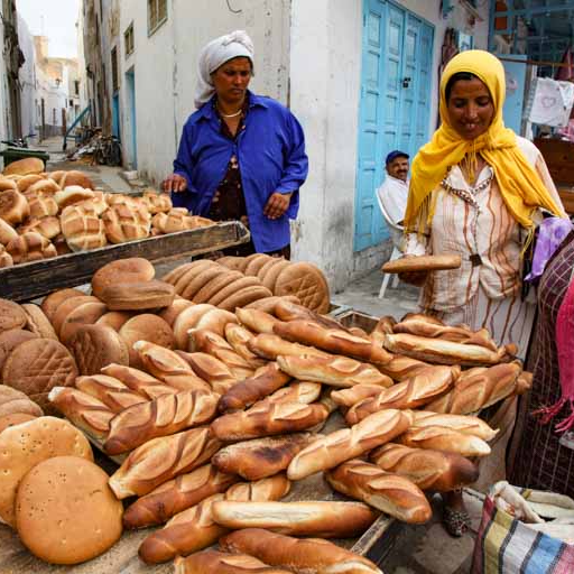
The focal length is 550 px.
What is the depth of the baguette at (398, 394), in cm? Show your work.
Endpoints: (352, 424), (458, 367)
Physical size ~ 32.4 cm
Size in pixels = sqrt((458 - 352)**2 + (424 - 367)**2) = 120 px
Distance = focal length * physical size / size in pixels = 550 * 32.4 / 120 = 148.5 cm
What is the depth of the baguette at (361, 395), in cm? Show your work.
Endpoints: (332, 400), (387, 388)
Physical size ~ 15.3 cm
Size in pixels = sqrt((387 - 332)**2 + (400 - 388)**2) = 56 px
Distance = focal length * physical size / size in pixels = 550 * 15.3 / 56 = 150.3 cm
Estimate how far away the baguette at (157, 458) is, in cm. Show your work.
Endpoints: (110, 488), (213, 433)
Physical size ~ 25.3 cm
Size in pixels = sqrt((213 - 110)**2 + (488 - 433)**2) = 117 px
Distance = focal length * physical size / size in pixels = 550 * 25.3 / 117 = 118.9 cm
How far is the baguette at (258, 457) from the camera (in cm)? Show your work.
Endpoints: (211, 459), (316, 438)
Physical size ~ 23.3 cm
Size in pixels = sqrt((316 - 211)**2 + (459 - 438)**2) = 107 px
Distance = focal length * physical size / size in pixels = 550 * 23.3 / 107 = 119.8 cm
